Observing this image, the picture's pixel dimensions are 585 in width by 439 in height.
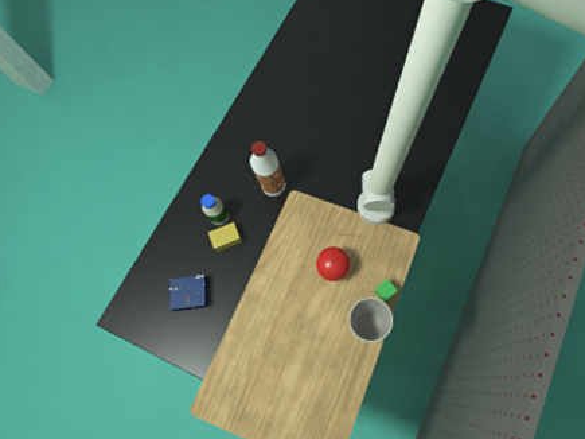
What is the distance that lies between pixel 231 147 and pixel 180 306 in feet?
1.397

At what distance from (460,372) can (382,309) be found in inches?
17.36

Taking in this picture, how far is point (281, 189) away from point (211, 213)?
18.2 cm

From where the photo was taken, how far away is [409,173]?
114.2cm

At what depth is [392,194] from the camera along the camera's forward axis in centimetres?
99.4

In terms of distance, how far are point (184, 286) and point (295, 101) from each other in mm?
560

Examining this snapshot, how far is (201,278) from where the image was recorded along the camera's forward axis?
1.090m

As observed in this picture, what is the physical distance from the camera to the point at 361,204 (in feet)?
3.586

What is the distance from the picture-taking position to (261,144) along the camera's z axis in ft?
3.284

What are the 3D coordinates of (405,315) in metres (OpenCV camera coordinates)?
(0.413, 0.351, 1.644)

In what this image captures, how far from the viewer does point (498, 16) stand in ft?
4.171

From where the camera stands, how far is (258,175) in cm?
106.8

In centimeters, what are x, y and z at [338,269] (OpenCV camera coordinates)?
(10.3, 11.1, 101.3)

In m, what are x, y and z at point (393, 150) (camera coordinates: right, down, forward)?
(0.178, -0.121, 0.795)

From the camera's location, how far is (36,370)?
5.765ft

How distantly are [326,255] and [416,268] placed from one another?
0.785 meters

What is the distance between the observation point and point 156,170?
198.3cm
